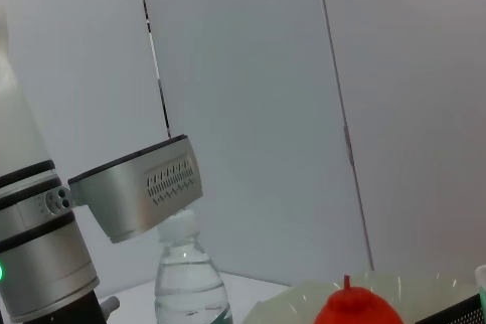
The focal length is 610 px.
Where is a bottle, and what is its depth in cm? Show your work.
Position in the image: (194, 317)
Endpoints: (155, 302), (226, 290)
Size in pixels = √((226 - 155)² + (302 - 290)²) = 72 px
True size ≈ 5.7 cm
Distance from the camera = focal length × true size / size in pixels = 610 × 5.7 / 72 = 48.3 cm
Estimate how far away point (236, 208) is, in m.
0.926
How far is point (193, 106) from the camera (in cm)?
97.1
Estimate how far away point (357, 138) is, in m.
0.696
